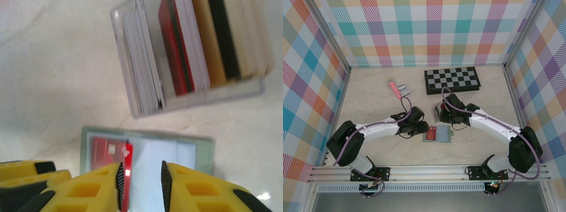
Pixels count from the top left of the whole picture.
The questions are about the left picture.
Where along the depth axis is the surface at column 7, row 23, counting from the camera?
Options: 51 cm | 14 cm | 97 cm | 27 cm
27 cm
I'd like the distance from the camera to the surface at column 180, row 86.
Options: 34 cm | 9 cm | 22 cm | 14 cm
14 cm
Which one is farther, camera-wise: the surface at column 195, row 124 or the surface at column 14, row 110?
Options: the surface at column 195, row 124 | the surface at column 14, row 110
the surface at column 14, row 110
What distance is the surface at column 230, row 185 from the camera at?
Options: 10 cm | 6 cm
6 cm
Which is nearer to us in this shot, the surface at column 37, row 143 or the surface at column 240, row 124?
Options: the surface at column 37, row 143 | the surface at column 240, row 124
the surface at column 240, row 124
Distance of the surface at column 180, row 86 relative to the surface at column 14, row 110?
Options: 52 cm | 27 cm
27 cm
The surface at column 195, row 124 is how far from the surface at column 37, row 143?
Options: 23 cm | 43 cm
23 cm
